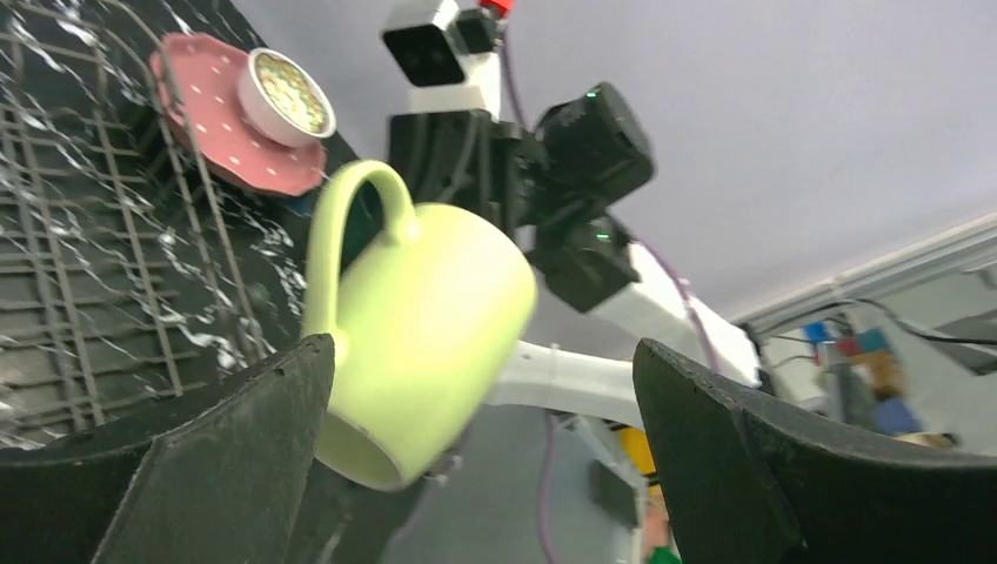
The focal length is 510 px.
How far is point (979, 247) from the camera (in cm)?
58.4
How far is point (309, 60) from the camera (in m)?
0.714
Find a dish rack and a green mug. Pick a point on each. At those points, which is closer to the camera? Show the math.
Dish rack: pixel (129, 326), depth ≈ 41.2 cm
Green mug: pixel (423, 311), depth ≈ 18.6 cm
Depths: 18.6 < 41.2
Closer to the camera: green mug
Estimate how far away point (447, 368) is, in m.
0.184
